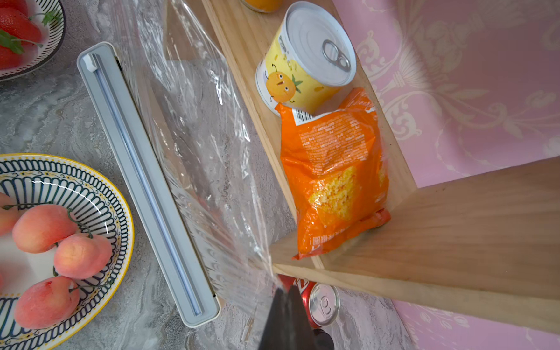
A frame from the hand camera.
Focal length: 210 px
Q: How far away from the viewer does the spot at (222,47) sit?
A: approx. 8.7 in
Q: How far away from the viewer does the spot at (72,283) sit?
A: approx. 9.8 in
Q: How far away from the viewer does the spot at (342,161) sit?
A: approx. 6.5 in
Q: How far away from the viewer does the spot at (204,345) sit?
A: approx. 12.5 in
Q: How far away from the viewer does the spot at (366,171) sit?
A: approx. 6.8 in
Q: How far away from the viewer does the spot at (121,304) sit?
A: approx. 11.3 in
